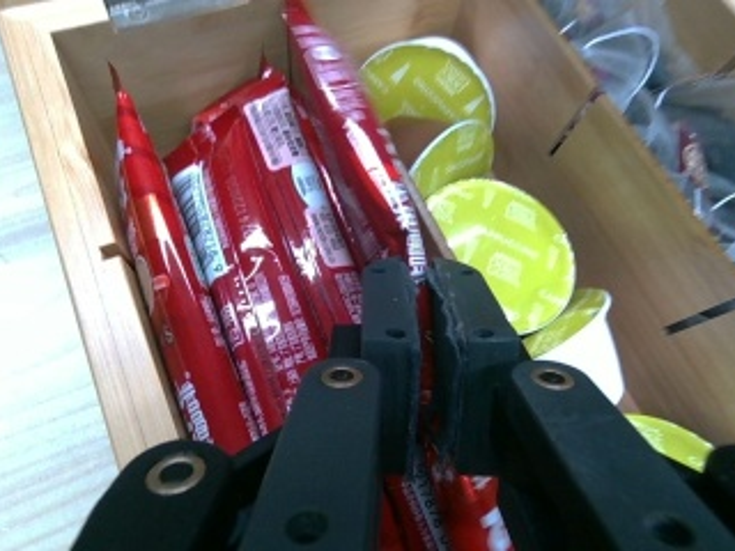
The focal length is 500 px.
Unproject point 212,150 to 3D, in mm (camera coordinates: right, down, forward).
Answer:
(-38, -31, 123)

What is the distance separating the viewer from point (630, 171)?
0.468 feet

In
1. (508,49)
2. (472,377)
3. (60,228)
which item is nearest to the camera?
(472,377)

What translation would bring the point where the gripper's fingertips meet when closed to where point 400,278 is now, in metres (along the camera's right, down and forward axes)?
(-0.005, -0.007, -0.020)

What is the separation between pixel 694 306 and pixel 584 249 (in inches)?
1.58

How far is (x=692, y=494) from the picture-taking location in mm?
49

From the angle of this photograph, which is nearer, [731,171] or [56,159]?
[56,159]

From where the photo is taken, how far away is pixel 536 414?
0.202 feet

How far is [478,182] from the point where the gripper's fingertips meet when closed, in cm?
6.8

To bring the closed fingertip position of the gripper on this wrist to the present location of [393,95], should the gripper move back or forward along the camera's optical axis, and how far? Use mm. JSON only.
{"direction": "forward", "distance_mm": 60}

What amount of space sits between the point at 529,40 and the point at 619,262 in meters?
0.078

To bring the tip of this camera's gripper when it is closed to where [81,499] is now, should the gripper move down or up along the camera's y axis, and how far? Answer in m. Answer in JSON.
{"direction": "down", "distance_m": 0.063}

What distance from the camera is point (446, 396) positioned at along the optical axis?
7.9cm

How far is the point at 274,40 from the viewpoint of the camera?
0.161 metres

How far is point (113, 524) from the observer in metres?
0.050

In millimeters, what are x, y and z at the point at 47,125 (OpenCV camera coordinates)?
(-78, -36, 121)

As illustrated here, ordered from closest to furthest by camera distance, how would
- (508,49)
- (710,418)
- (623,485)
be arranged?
(623,485) < (710,418) < (508,49)

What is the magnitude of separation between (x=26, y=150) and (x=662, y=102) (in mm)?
240

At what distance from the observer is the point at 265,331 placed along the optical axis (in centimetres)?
10.3

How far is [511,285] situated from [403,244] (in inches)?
2.46

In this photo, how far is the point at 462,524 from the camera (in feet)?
0.247

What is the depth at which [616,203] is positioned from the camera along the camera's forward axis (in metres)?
0.151

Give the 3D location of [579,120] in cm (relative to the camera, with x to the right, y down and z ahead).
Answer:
(6.6, -4.8, 15.4)

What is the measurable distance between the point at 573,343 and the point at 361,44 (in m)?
0.126

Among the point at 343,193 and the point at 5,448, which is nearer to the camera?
the point at 343,193

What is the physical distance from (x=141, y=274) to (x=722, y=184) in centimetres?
17.8

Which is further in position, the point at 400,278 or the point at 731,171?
the point at 731,171
